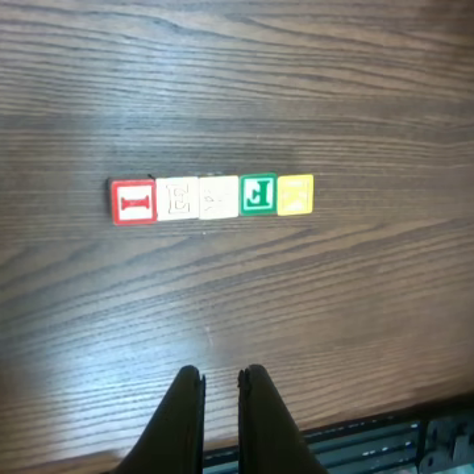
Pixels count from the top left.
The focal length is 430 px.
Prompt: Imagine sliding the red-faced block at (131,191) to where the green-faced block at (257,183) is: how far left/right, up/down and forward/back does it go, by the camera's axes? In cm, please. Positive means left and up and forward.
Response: -8.7, +0.8, +2.5

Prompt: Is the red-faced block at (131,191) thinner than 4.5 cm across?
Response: Yes

